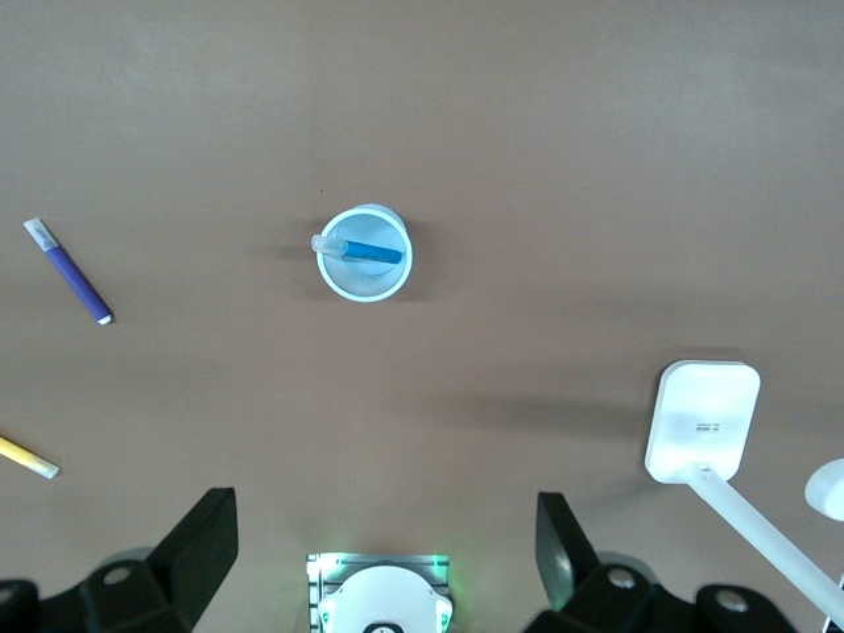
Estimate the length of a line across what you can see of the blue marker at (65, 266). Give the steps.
True span ≈ 13.4 cm
Edge pixels: (31, 221), (108, 322)
Span in pixels = √((108 - 31)² + (322 - 221)²) = 127 px
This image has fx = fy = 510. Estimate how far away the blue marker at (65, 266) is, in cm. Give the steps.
Depth = focal length × true span / span in pixels = 510 × 13.4 / 127 = 53.8 cm
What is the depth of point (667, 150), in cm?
54.9
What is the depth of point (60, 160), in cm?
54.0
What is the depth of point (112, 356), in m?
0.61
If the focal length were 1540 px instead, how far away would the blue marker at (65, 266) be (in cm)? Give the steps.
Depth = focal length × true span / span in pixels = 1540 × 13.4 / 127 = 162.5 cm
